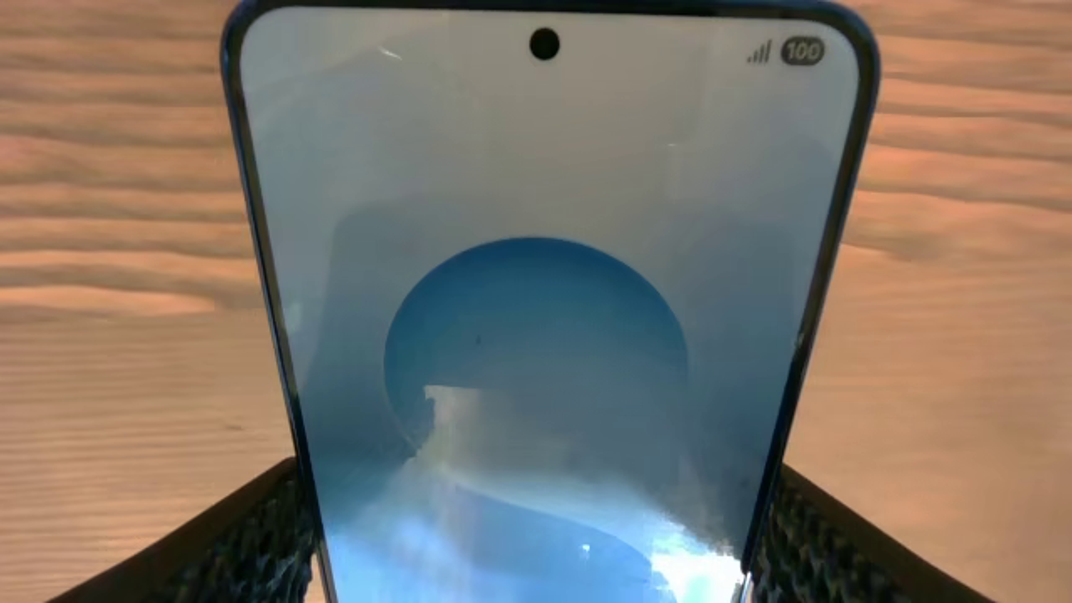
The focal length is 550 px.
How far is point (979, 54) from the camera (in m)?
0.168
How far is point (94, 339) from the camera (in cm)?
16.6
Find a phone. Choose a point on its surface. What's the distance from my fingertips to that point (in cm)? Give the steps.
Where the fingertips would meet: pixel (535, 494), depth ≈ 9.5 cm
Phone: pixel (548, 173), depth ≈ 6.6 cm
Forward = object depth − fingertip depth = 6.6 − 9.5 = -2.9 cm
Right of the fingertips ≈ 0.2 cm
Down from the fingertips ≈ -4.9 cm
Distance = √(forward² + right² + down²) = √((-2.9)² + 0.2² + (-4.9)²) = 5.7 cm
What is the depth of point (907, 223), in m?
0.181
